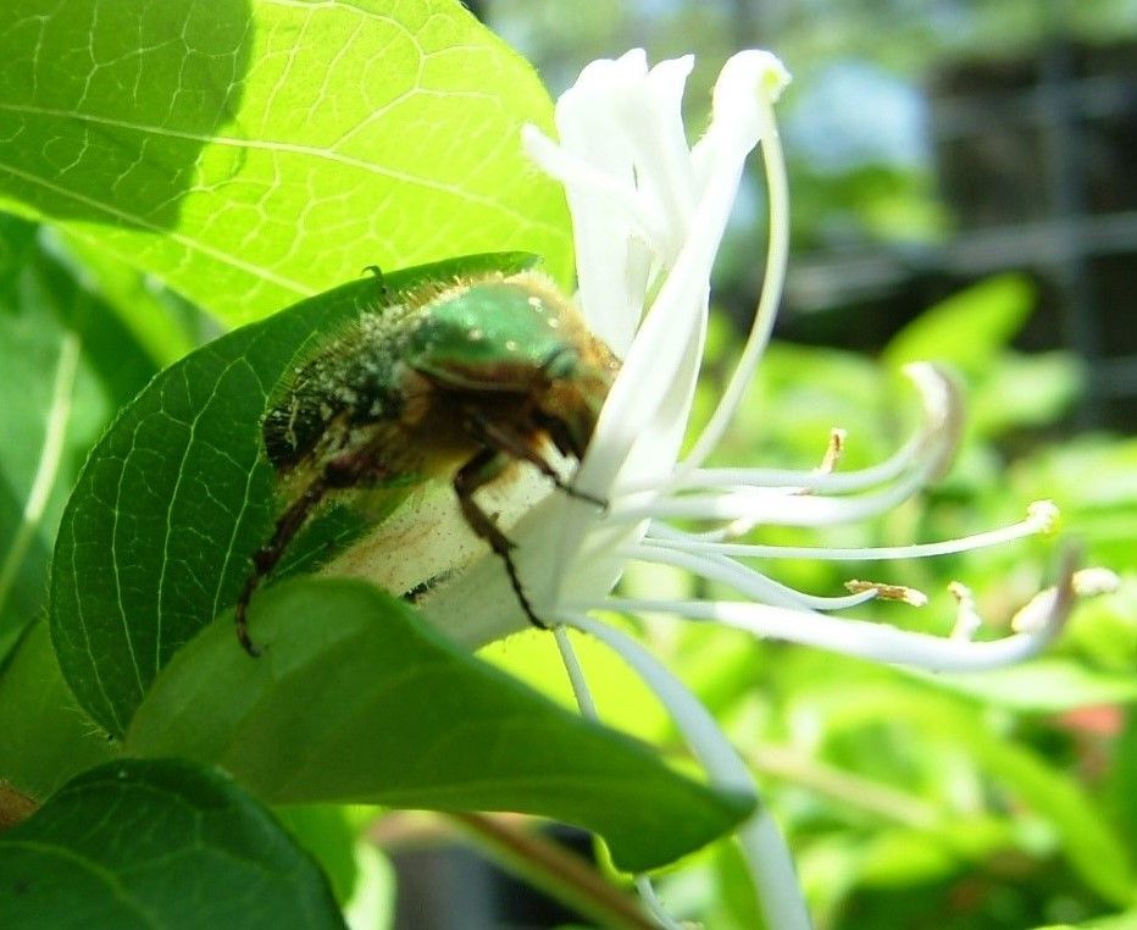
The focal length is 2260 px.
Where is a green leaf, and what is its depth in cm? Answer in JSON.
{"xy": [409, 725], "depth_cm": 7.7}
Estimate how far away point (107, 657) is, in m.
0.09
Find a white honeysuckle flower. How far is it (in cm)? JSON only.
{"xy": [654, 392], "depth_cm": 8.5}
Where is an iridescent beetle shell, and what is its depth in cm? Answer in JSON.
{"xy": [434, 403], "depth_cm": 8.5}
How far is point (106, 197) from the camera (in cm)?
10.0
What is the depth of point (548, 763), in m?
0.07
